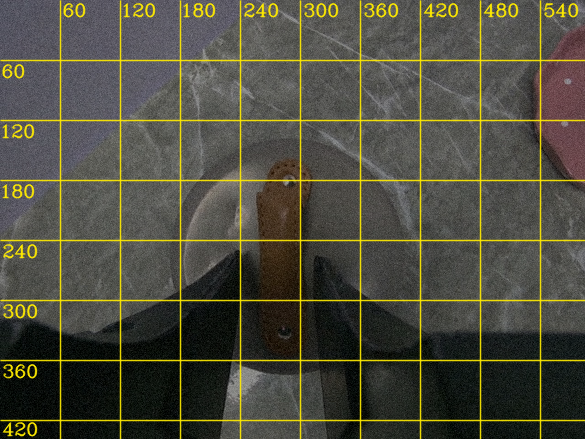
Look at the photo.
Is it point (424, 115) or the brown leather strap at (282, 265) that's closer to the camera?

the brown leather strap at (282, 265)

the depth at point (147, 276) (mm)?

339 millimetres

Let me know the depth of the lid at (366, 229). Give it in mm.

157 millimetres

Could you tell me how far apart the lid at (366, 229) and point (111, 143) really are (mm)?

327 millimetres

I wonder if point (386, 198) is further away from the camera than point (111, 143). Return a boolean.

false

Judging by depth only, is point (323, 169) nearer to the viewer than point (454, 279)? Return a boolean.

true

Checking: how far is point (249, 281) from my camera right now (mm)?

151 millimetres

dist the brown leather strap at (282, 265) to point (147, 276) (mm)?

239 millimetres

